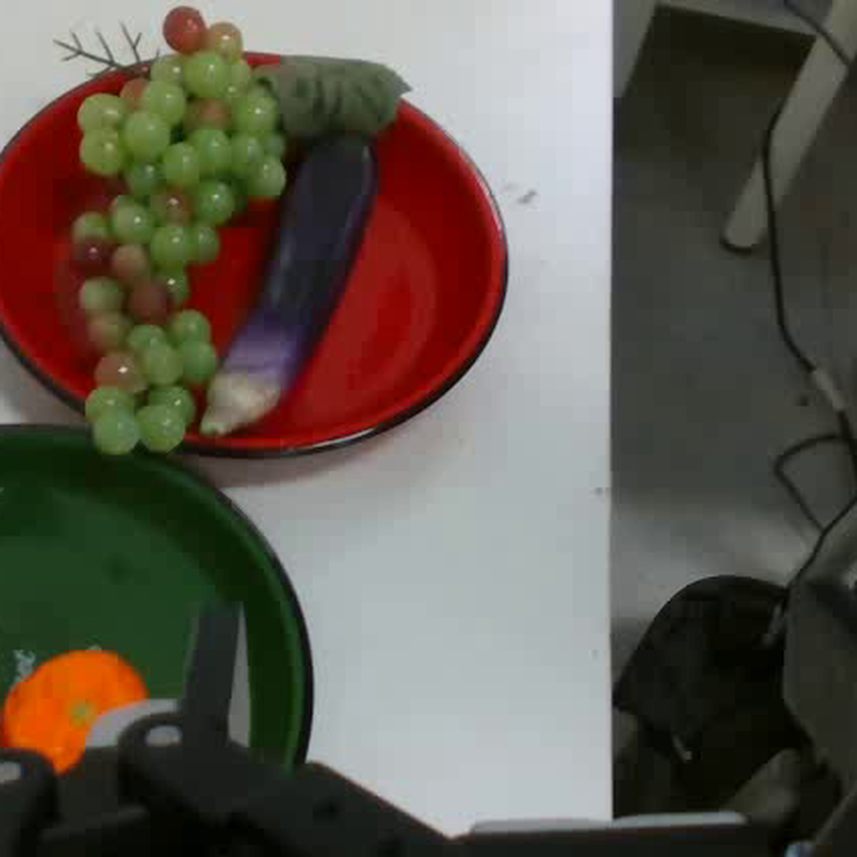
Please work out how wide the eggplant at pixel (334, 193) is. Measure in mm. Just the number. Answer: 34
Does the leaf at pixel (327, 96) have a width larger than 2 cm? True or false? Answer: true
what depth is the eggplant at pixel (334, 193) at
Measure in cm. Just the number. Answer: 58
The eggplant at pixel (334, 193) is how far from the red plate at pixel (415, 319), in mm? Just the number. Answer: 70
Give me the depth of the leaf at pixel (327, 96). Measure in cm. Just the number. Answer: 59
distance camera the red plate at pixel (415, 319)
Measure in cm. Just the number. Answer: 59
